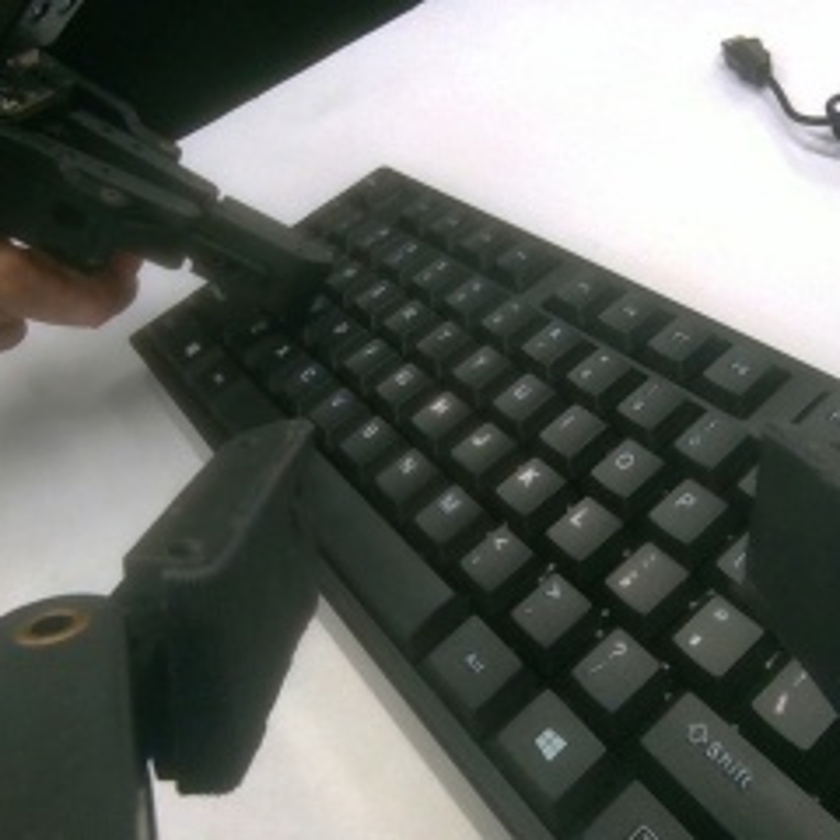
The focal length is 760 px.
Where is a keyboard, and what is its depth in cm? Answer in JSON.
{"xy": [540, 411], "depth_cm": 20.3}
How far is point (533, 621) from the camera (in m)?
0.16
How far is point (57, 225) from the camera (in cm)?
21.5
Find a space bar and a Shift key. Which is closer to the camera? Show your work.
Space bar: pixel (418, 607), depth ≈ 17.4 cm
Shift key: pixel (740, 796), depth ≈ 13.2 cm
Depths: 13.2 < 17.4
Closer to the camera: Shift key
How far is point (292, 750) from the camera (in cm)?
17.9
